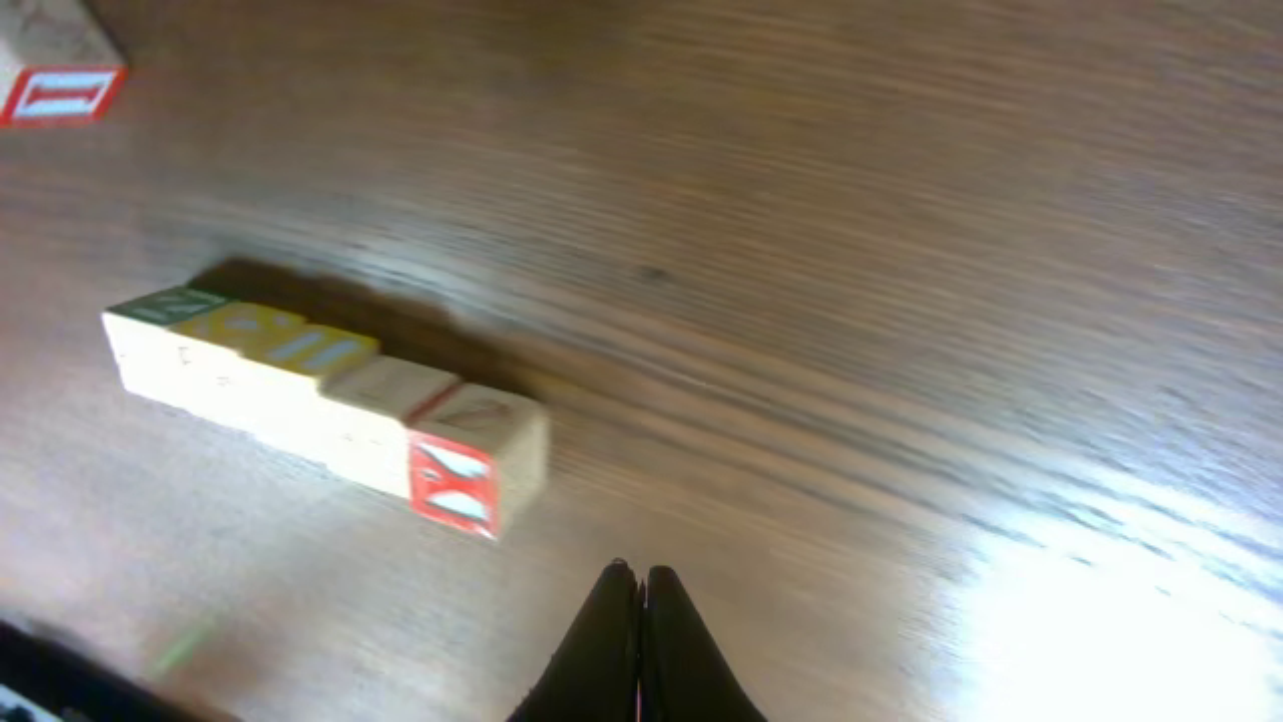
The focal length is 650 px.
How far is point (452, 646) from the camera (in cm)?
26.9
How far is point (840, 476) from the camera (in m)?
0.172
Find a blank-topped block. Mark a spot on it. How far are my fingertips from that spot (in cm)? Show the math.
Where the fingertips would meet: at (634, 598), depth ≈ 9.5 cm
Blank-topped block: at (478, 438), depth ≈ 17.8 cm
Ahead = object depth − fingertip depth = 17.8 − 9.5 = 8.3 cm
Right of the fingertips ≈ -4.3 cm
Down from the fingertips ≈ -1.3 cm
Straight-line distance = √(ahead² + right² + down²) = √(8.3² + (-4.3)² + (-1.3)²) = 9.4 cm
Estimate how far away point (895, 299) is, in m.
0.149
